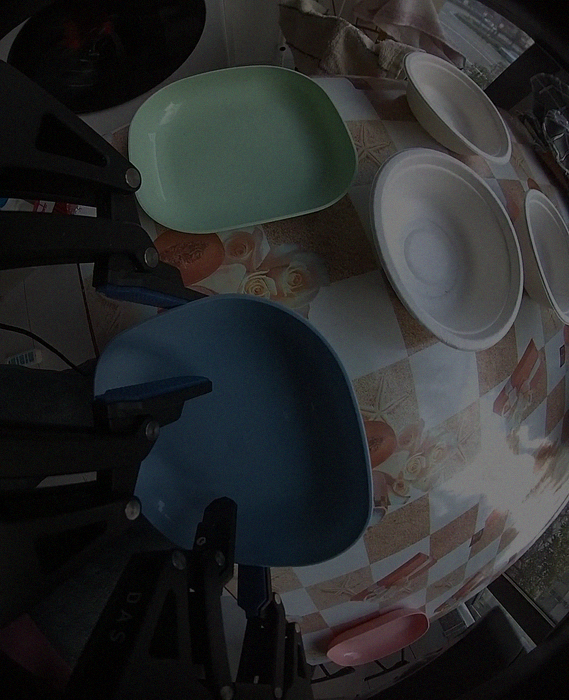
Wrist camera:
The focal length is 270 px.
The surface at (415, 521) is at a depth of 15.5cm.
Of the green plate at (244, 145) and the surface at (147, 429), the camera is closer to the surface at (147, 429).
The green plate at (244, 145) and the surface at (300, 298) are 10.4cm apart.
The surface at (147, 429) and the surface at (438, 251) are 18.2cm apart.
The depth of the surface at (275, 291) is 14.0cm.
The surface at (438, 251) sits 14.1cm from the camera.
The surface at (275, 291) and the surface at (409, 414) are 11.0cm apart.
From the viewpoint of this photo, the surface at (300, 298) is 14.0cm away.
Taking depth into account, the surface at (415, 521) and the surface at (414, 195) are 23.7cm apart.
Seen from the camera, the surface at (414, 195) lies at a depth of 13.4cm.
